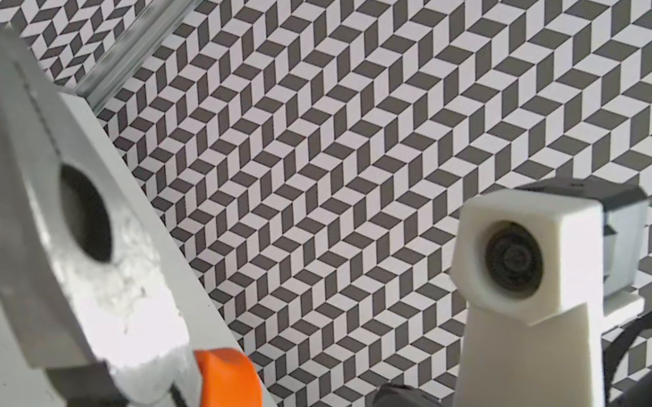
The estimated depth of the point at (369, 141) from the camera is 0.70 meters.
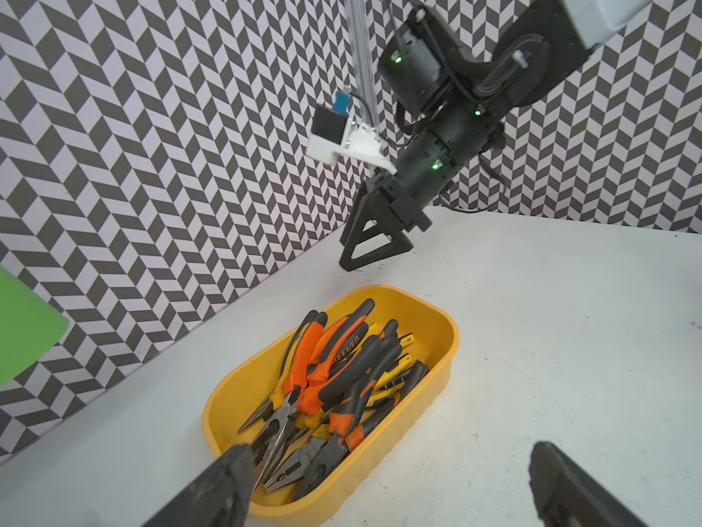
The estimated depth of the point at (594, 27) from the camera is 0.22 meters.
